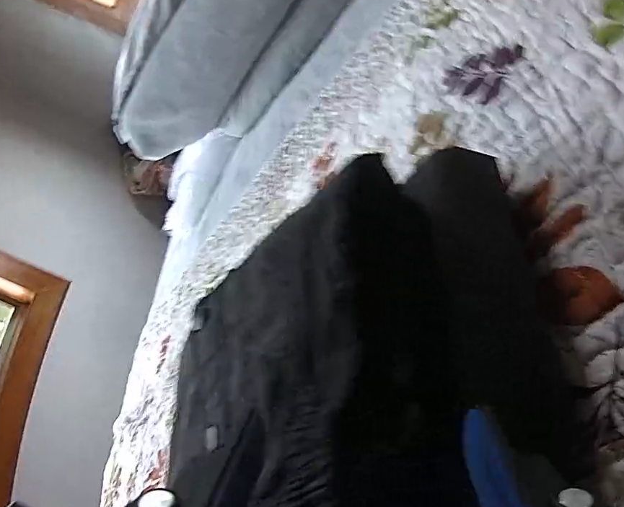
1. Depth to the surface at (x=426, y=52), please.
The camera is 41.0 centimeters from the surface at (x=426, y=52).
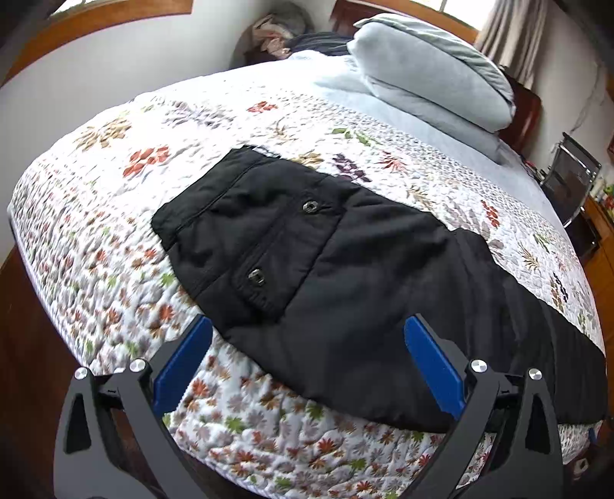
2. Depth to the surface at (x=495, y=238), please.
The camera is 36.5 centimeters from the surface at (x=495, y=238).
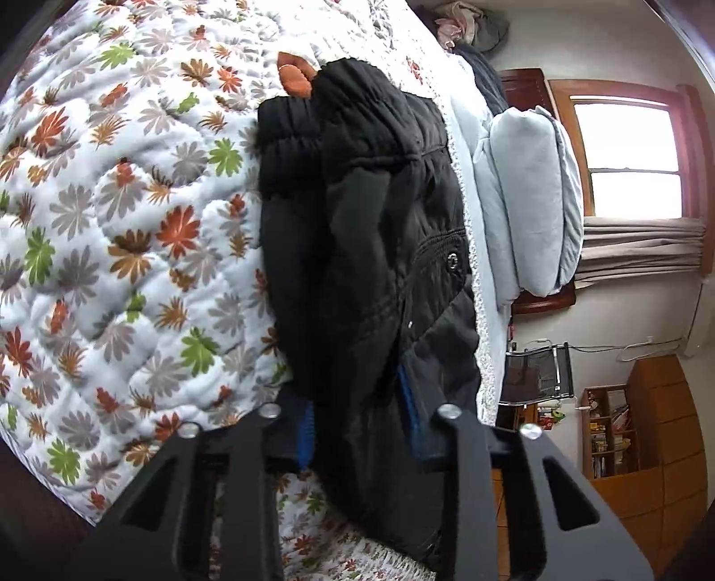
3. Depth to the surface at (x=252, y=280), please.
The camera is 8.5 centimeters from the surface at (x=252, y=280).
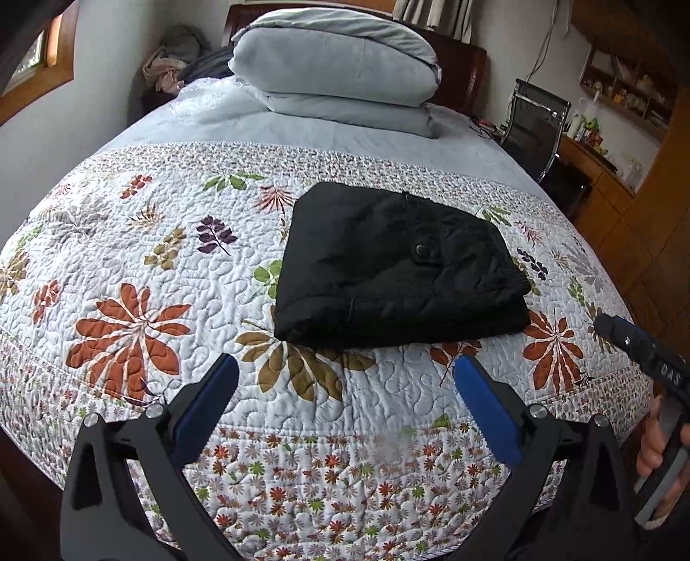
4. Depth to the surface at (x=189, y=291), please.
The camera is 29.8 centimeters from the surface at (x=189, y=291).
